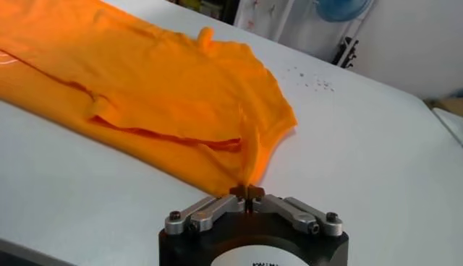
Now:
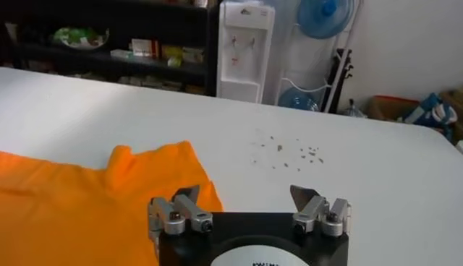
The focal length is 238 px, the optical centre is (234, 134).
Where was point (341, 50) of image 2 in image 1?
[349, 39]
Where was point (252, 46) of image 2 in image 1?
[270, 13]
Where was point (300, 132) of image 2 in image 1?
[317, 71]
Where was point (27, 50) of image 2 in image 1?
out of view
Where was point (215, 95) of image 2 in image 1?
hidden
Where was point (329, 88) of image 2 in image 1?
hidden
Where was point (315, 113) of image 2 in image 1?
[329, 64]
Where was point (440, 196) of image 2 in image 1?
[413, 130]
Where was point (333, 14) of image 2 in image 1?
[352, 1]
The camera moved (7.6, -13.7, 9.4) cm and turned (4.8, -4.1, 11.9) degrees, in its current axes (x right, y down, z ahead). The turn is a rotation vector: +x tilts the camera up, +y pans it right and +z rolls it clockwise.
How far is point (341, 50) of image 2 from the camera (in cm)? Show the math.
In image 1: (349, 39)
Lens distortion: small
Without the rotation = (349, 39) rotated by (-4.8, 4.1, -11.9) degrees = (346, 35)
Parallax in y = 35 - 50 = -15 px
Pixels from centre = 35 - 134 = -99 px
Depth = (focal length * move down - pixels from centre * move ahead) / parallax = (238 * (-13.7) - (-99) * 9.4) / (-15) = (-3260.6 - (-930.6)) / (-15) = -2330 / (-15) = 155.3 cm
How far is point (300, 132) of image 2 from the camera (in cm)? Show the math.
In image 1: (317, 71)
Lens distortion: small
Without the rotation = (317, 71) rotated by (-4.8, 4.1, -11.9) degrees = (321, 73)
Parallax in y = 73 - 132 = -59 px
Pixels from centre = 73 - 134 = -61 px
Depth = (focal length * move down - pixels from centre * move ahead) / parallax = (238 * (-13.7) - (-61) * 9.4) / (-59) = (-3260.6 - (-573.4)) / (-59) = -2687.2 / (-59) = 45.5 cm
